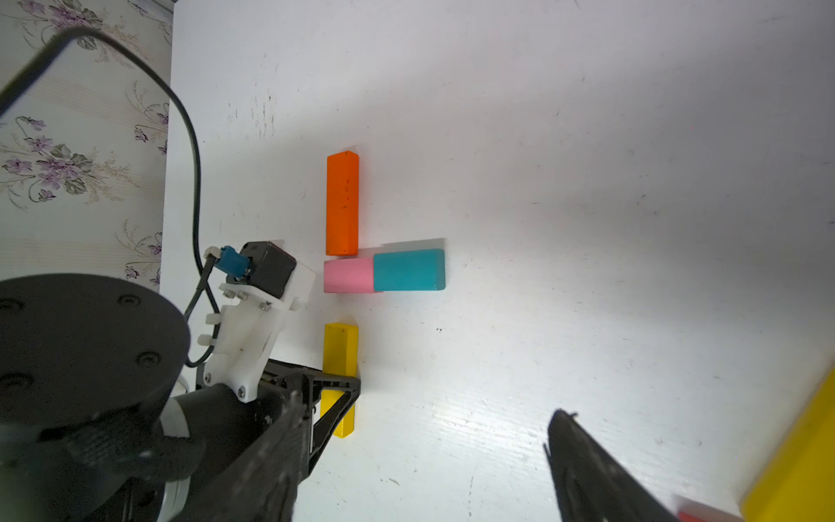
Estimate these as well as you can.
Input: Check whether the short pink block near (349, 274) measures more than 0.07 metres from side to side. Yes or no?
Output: No
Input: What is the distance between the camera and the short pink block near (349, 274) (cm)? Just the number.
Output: 25.2
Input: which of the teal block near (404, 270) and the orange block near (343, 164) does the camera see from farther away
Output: orange block
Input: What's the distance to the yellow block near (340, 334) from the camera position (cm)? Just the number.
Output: 25.8
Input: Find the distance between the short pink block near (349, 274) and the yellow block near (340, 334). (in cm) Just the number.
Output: 5.0
